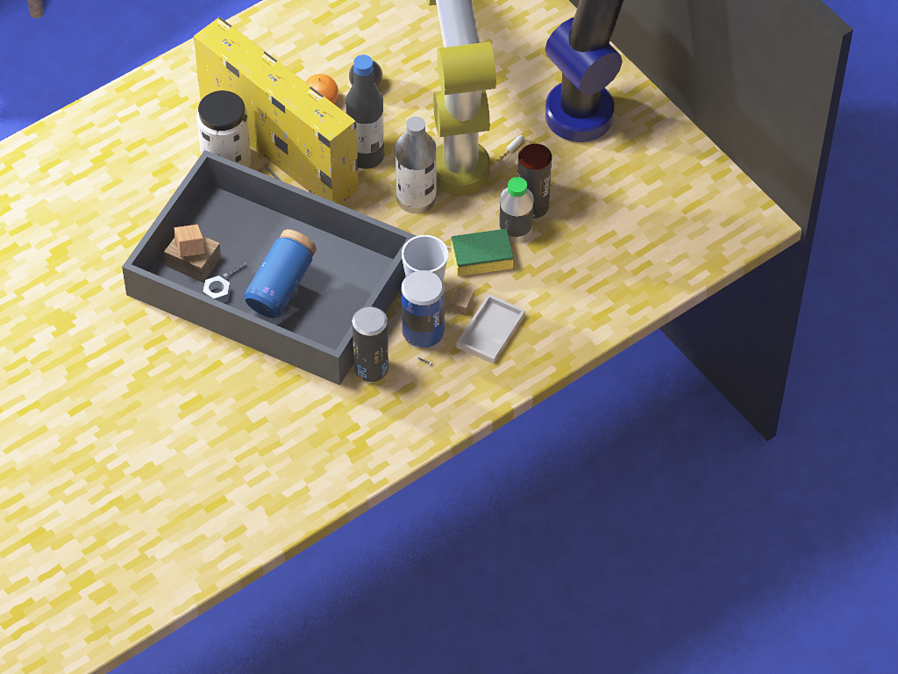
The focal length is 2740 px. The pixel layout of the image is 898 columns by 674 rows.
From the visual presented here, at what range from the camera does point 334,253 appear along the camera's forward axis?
435.2cm

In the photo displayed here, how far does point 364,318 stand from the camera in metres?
4.12

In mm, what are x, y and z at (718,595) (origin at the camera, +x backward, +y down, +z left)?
(-4709, 444, -464)

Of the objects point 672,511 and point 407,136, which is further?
point 672,511

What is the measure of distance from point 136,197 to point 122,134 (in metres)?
0.13

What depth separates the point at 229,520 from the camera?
4.07 meters

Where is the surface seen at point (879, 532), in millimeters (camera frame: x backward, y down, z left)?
(-4783, 341, -752)

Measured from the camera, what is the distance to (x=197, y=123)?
4.36 m

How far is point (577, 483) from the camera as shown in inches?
190.39

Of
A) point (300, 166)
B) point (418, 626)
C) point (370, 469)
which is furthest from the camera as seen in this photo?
point (418, 626)

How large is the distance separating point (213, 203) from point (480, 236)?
438 millimetres

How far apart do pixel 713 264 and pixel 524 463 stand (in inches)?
26.69

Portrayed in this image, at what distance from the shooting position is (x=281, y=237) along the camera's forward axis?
4.27 metres

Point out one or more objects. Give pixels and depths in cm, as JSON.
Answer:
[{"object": "can", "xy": [423, 308], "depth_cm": 416.1}, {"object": "block", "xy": [188, 240], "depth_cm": 426.3}]

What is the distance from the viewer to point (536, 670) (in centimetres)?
462.3

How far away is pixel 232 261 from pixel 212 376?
21.9cm

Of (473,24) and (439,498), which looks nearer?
(473,24)

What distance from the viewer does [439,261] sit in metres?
4.27
